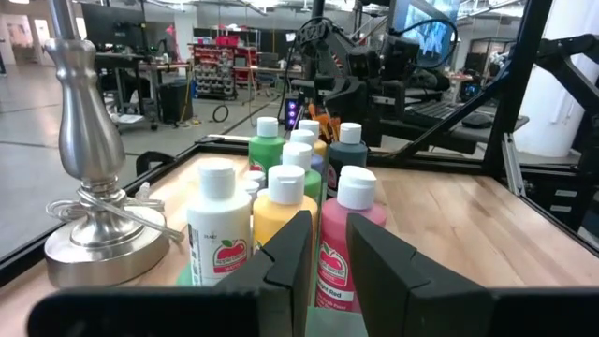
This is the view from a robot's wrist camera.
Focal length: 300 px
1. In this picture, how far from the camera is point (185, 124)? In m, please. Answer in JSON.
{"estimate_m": 3.242}
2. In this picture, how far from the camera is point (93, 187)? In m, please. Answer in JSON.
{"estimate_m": 0.326}
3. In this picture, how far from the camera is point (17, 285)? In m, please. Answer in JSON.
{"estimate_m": 0.317}
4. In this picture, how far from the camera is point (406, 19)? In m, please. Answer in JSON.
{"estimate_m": 0.544}
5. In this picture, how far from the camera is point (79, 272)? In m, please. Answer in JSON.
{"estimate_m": 0.304}
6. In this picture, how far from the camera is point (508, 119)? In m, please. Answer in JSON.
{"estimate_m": 0.667}
